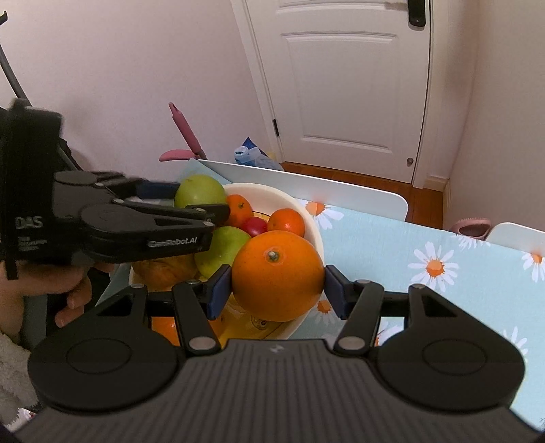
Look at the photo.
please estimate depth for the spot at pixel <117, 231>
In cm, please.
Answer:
11.3 cm
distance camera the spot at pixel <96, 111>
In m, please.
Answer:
0.539 m
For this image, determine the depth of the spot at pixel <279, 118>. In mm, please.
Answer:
1300 mm
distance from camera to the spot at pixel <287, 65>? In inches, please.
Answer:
40.8 in
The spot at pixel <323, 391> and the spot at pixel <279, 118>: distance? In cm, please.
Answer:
136.3 cm
